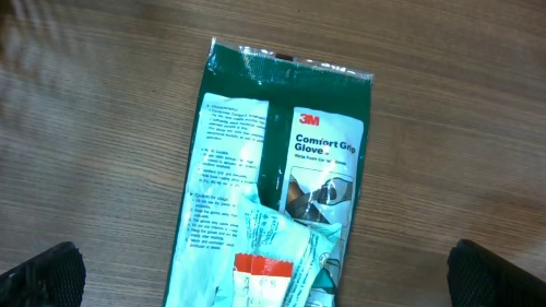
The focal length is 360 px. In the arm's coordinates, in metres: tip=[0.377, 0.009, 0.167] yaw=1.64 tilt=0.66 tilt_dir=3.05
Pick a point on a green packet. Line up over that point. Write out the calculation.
Green packet: pixel (279, 142)
Going straight down, the gripper lands at: (241, 227)
Gap right in the image ≈ 0.026 m
Gap up in the image ≈ 0.063 m
Image right, in the arm's axes = (cos(yaw), sin(yaw)) = (cos(1.64), sin(1.64)) = (-0.069, 0.998)
Image up, in the arm's axes = (-sin(yaw), cos(yaw)) = (-0.998, -0.069)
Move = gap right × image right + gap up × image up = 0.026 × (-0.069, 0.998) + 0.063 × (-0.998, -0.069) = (-0.065, 0.022) m
New position = tip + move = (0.377, 0.009) + (-0.065, 0.022) = (0.312, 0.031) m
Length of the move = √((-0.065)² + 0.022²) = 0.069 m
Lined up before moving (within 0.02 m)? 0.069 ≥ 0.02, so no
